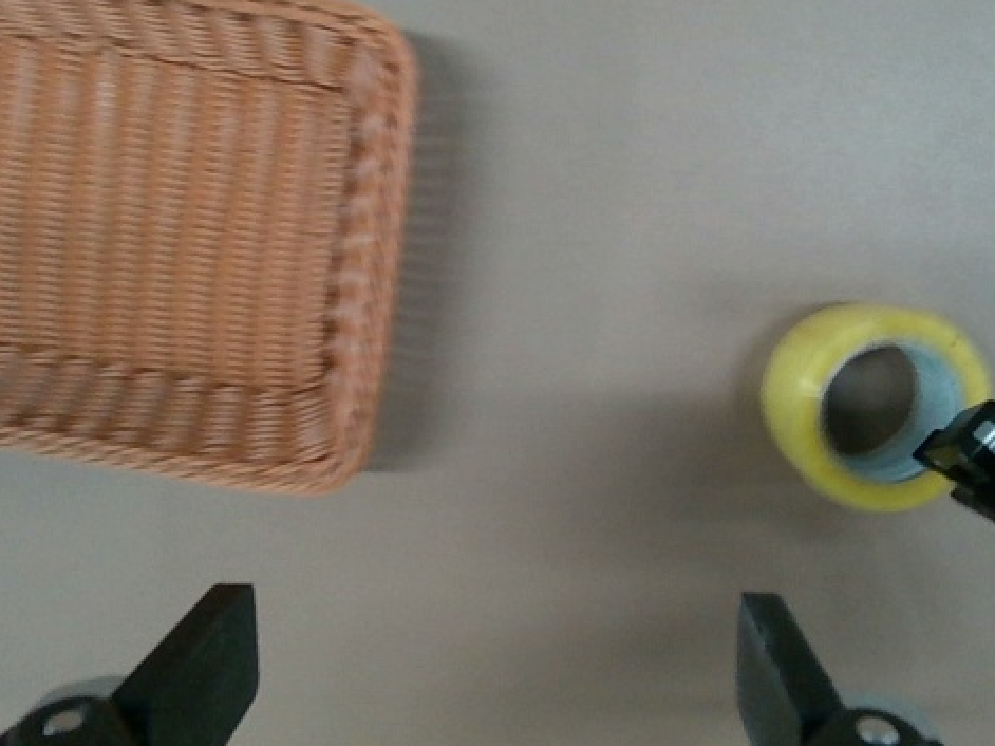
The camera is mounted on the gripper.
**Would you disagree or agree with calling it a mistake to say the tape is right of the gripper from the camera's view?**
Disagree.

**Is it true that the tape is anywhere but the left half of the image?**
Yes.

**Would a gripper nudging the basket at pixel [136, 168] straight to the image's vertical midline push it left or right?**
Right.

